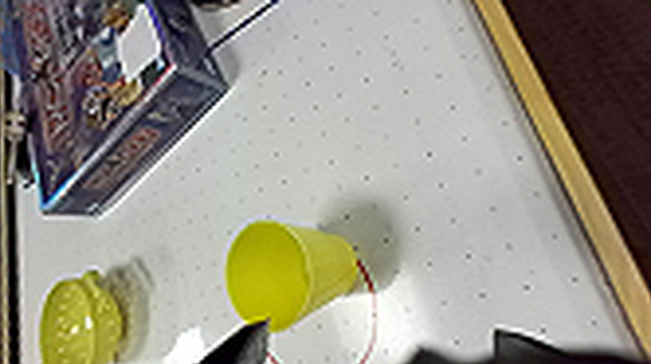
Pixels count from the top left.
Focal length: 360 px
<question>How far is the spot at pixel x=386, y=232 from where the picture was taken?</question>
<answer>Close to 26.3 cm.</answer>
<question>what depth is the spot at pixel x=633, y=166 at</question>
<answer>The camera is 78.7 cm from the spot at pixel x=633, y=166.</answer>
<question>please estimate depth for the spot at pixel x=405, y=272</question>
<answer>It's roughly 25.3 cm from the lens.</answer>
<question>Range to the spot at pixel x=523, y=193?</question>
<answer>21.9 cm from the camera.</answer>
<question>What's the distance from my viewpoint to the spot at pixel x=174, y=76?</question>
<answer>32.1 cm, roughly.</answer>
